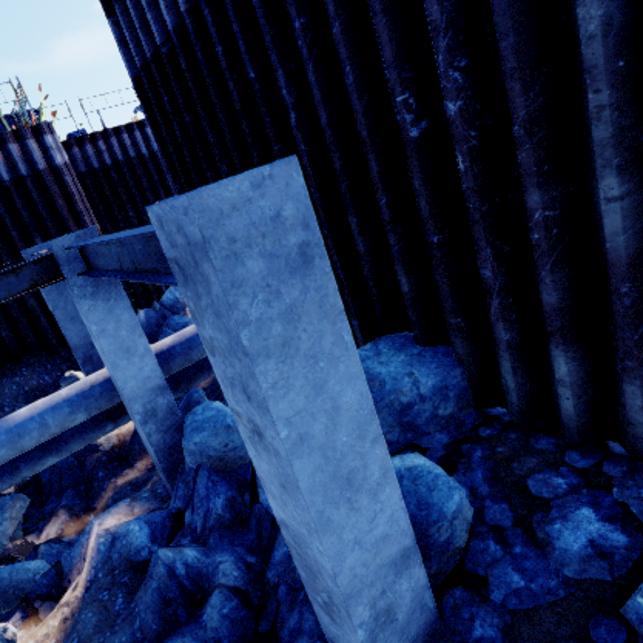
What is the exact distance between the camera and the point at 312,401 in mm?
2582

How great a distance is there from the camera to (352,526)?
9.30 ft

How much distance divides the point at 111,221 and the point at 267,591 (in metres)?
17.8

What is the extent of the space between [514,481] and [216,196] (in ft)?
10.8

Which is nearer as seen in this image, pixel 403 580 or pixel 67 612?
pixel 403 580

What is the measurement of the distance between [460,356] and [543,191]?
182cm

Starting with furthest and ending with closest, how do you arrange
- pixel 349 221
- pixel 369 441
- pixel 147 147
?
pixel 147 147, pixel 349 221, pixel 369 441

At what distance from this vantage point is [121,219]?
1936cm

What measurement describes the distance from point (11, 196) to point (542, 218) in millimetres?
15003

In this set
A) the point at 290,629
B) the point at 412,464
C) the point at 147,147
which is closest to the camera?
the point at 412,464

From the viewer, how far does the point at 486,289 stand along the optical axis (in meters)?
4.25

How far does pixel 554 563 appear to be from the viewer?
3.37 metres

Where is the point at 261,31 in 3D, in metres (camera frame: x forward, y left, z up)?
(5.23, 0.65, 3.06)

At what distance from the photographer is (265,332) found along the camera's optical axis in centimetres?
238

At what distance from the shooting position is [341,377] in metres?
2.68

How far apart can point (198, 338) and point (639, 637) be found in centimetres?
803

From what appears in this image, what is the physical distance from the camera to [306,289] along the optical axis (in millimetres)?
2491

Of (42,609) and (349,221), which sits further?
(42,609)

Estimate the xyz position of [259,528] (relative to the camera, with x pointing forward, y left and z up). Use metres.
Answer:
(5.73, 0.74, -2.44)

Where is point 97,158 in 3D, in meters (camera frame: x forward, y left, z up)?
(18.79, 8.76, 6.35)

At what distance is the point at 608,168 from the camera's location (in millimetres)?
3135

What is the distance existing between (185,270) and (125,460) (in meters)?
9.00

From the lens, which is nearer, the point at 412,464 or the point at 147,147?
the point at 412,464
